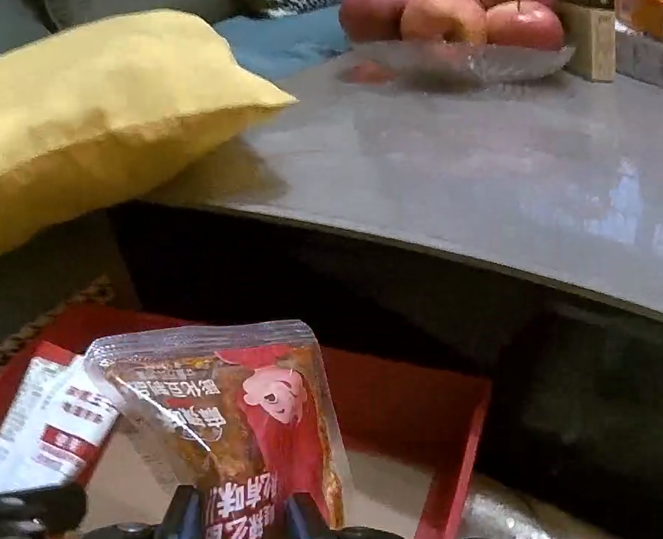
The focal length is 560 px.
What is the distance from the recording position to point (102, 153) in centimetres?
27.6

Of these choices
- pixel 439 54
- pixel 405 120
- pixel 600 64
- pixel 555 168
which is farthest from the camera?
pixel 600 64

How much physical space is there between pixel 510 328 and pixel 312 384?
13.3 centimetres

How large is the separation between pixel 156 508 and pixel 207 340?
184 millimetres

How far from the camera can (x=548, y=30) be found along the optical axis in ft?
1.52

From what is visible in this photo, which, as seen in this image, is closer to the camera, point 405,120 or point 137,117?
point 137,117

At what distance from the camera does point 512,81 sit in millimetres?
489

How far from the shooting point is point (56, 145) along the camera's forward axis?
10.44 inches

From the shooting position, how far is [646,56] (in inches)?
20.34

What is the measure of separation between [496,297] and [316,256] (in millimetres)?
100

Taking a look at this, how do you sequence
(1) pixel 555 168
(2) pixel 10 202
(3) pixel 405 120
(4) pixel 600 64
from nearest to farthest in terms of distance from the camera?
(2) pixel 10 202 < (1) pixel 555 168 < (3) pixel 405 120 < (4) pixel 600 64

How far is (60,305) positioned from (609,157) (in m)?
0.41

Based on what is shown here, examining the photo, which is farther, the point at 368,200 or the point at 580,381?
the point at 368,200

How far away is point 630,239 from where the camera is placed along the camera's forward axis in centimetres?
24.1

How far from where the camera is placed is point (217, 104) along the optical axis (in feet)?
0.91

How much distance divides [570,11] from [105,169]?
1.620 feet

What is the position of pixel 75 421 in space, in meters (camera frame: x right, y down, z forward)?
(-0.099, 0.057, 0.193)

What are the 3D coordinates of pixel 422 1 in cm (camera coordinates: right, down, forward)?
(9.0, -24.6, 46.3)

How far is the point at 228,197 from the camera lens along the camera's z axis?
0.31 metres

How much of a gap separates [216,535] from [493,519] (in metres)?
0.23

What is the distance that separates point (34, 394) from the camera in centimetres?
20.0

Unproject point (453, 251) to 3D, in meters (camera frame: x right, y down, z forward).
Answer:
(0.053, -0.009, 0.239)
